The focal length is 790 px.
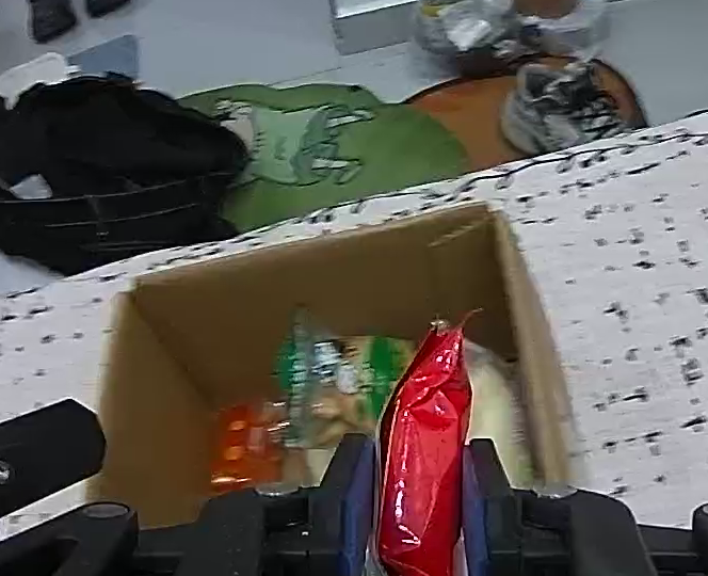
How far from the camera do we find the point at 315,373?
0.972 feet

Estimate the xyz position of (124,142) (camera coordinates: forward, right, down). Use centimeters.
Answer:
(106.1, -32.0, -19.8)

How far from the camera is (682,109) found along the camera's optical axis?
1121 millimetres

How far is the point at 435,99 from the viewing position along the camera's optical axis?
123.0 centimetres

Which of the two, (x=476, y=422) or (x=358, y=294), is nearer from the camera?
(x=476, y=422)

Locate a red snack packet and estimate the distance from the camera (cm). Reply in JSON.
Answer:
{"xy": [421, 478], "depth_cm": 12.6}

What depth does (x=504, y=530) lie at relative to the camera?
0.096 meters

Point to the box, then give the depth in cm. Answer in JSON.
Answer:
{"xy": [153, 350], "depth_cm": 32.1}

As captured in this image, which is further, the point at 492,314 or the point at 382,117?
the point at 382,117

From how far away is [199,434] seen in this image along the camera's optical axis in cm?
33.8

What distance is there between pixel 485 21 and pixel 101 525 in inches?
46.18

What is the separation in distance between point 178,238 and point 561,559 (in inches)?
39.59

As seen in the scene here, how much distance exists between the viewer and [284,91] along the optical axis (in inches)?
52.78

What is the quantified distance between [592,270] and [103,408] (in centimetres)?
22.9

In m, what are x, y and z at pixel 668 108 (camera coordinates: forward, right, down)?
(1.136, 0.480, -0.276)

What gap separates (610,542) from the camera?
8.3cm

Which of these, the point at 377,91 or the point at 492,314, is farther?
the point at 377,91

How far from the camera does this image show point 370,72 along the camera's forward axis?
1.326m

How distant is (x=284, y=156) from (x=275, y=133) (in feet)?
0.212
